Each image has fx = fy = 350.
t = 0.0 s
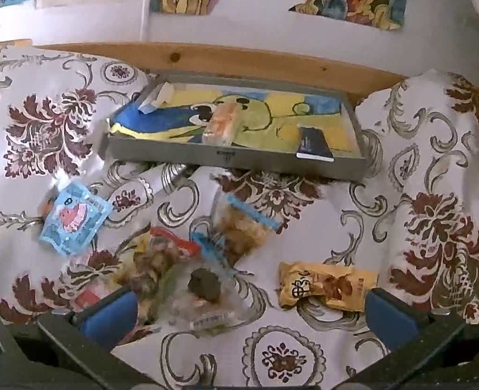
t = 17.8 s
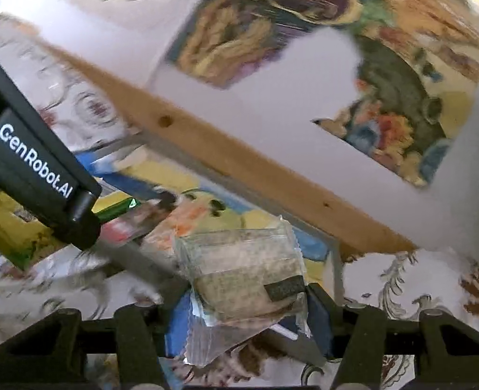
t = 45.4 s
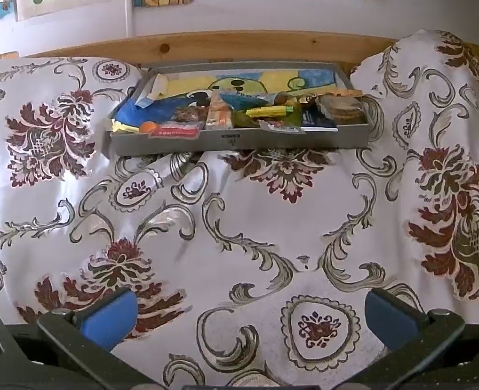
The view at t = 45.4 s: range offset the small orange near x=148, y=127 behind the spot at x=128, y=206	6.8 cm.
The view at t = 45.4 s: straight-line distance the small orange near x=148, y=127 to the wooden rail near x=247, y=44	27.9 cm.
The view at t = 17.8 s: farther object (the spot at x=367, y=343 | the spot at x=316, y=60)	The spot at x=316, y=60.
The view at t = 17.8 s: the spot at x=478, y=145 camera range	54.2 cm.
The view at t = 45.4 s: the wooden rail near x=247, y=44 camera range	61.5 cm.
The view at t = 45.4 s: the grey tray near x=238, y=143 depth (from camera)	45.2 cm.
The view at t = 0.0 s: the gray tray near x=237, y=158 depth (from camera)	44.6 cm.
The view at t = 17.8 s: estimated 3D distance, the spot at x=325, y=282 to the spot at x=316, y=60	36.7 cm.
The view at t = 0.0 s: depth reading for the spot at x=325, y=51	65.8 cm.
